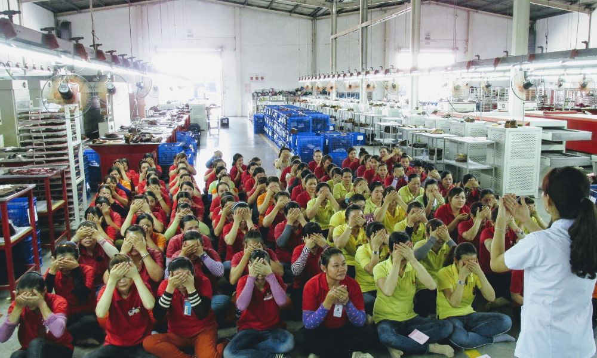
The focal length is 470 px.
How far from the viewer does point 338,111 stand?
63.1 ft

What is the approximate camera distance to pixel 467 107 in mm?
16000

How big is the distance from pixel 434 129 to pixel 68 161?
8.30 meters

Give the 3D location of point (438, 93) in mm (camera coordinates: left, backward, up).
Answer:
(-8640, -28766, 5250)

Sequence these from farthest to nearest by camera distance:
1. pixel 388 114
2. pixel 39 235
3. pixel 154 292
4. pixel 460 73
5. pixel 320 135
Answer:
pixel 388 114 > pixel 320 135 > pixel 460 73 > pixel 39 235 > pixel 154 292

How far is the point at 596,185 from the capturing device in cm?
573

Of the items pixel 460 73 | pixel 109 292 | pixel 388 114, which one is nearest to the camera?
pixel 109 292

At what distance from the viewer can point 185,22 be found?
2764 cm

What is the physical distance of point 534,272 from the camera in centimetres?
238

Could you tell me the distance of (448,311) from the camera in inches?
163

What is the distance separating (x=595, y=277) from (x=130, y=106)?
20518mm

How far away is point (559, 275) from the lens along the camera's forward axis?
231 cm

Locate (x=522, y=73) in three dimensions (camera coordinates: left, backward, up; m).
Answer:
(-4.08, -8.49, 1.93)

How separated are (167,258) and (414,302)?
240 cm

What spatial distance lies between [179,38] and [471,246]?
26.9 metres

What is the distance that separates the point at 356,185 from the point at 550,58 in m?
3.46

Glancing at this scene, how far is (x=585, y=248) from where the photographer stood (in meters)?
2.20

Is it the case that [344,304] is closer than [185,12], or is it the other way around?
[344,304]

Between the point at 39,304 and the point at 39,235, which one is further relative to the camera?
the point at 39,235

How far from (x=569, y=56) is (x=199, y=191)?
18.2 ft

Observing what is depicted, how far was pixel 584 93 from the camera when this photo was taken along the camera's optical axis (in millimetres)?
21250

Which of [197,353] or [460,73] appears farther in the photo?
[460,73]

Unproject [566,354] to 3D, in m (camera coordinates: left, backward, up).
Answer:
(-1.36, -2.37, -0.89)
